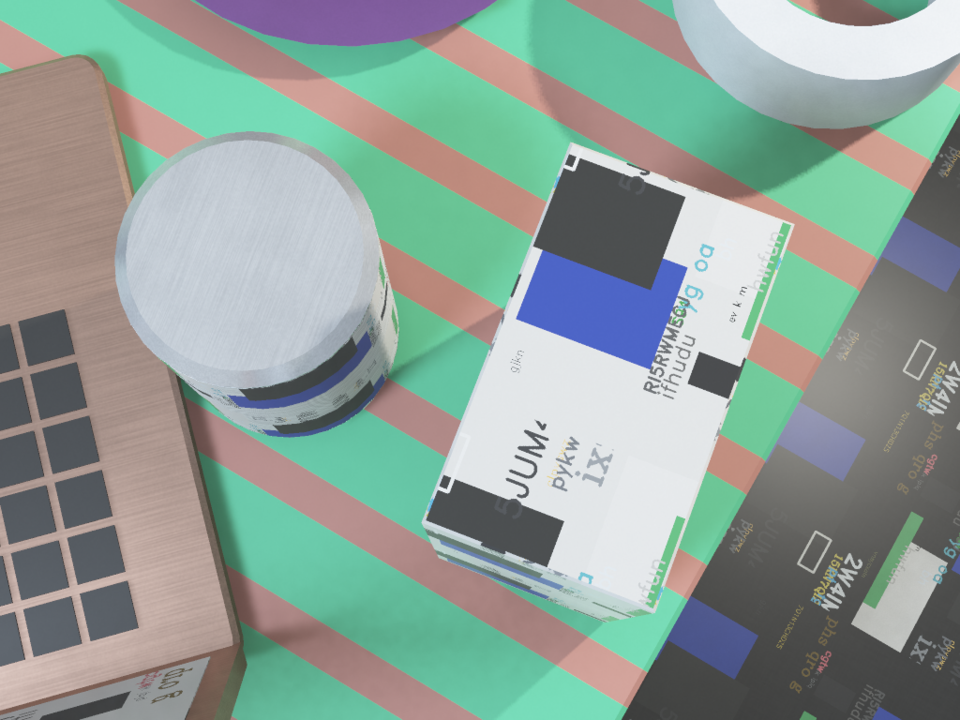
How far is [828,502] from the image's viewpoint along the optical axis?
46.81 inches

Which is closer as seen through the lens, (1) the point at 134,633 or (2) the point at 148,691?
(2) the point at 148,691

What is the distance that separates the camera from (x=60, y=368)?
20.29 inches

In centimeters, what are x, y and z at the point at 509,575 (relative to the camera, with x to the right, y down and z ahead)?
(0.9, 6.3, 44.9)

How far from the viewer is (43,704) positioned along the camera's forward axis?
48.6 cm

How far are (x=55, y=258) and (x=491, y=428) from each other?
0.219 metres

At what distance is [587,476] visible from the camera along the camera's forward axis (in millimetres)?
369

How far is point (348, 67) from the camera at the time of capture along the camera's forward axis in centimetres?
54.9

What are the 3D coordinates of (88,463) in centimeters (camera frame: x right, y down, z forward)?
(-13.1, 3.5, 50.9)

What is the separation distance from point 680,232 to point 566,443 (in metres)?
0.060

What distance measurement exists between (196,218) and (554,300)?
0.365 ft

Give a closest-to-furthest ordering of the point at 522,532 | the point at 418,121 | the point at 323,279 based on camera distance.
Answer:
the point at 522,532
the point at 323,279
the point at 418,121

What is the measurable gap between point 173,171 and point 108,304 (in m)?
0.108

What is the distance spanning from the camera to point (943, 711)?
3.805 ft

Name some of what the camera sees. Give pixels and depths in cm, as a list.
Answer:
- box (606, 387): 37.3 cm

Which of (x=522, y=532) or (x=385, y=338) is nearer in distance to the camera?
(x=522, y=532)

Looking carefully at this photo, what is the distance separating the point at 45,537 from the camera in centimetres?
50.6

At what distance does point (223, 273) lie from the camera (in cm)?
42.2
